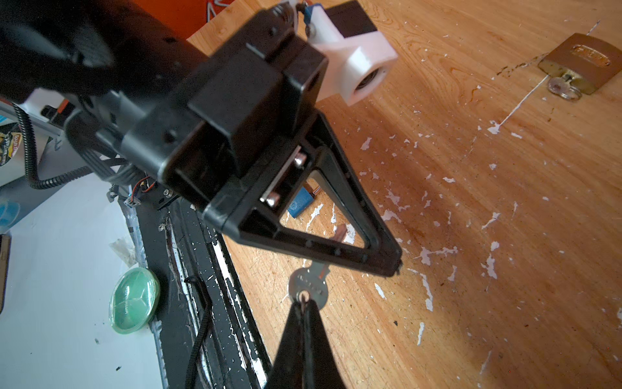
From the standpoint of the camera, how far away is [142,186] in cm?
37.5

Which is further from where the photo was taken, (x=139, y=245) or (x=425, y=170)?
(x=139, y=245)

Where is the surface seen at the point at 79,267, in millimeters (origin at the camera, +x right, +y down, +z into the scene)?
(-376, 126, 365)

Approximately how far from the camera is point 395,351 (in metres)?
0.207

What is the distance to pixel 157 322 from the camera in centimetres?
28.9

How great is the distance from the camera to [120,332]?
10.95 inches

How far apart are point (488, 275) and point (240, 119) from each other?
26.0 cm

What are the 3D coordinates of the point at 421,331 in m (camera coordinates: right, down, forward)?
(0.112, 0.128, 0.207)

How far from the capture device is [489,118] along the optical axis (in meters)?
0.254

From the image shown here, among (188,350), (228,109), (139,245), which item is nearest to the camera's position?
(228,109)

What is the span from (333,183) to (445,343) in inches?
7.86

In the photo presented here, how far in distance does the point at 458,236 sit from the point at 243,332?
25.8 centimetres

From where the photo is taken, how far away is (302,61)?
2.96 inches

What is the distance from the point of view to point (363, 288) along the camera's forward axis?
233 mm

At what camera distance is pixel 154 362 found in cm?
27.2

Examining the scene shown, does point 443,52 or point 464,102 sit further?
point 443,52

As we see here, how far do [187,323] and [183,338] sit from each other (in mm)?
16
